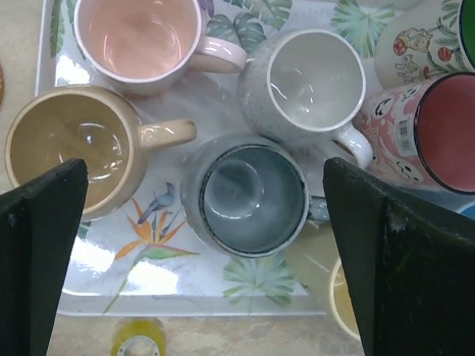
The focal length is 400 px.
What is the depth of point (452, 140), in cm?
33.6
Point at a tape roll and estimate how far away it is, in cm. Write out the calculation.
Position in the image: (138, 342)
Opposite edges: (114, 340), (165, 340)
Size in the image = 165 - 114 = 51 px
True size ≈ 4.5 cm
Depth = focal length × true size / size in the image = 400 × 4.5 / 51 = 35.3 cm
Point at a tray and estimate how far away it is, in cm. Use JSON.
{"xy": [122, 274], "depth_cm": 35.2}
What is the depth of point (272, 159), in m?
0.313
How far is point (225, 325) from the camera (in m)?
0.367
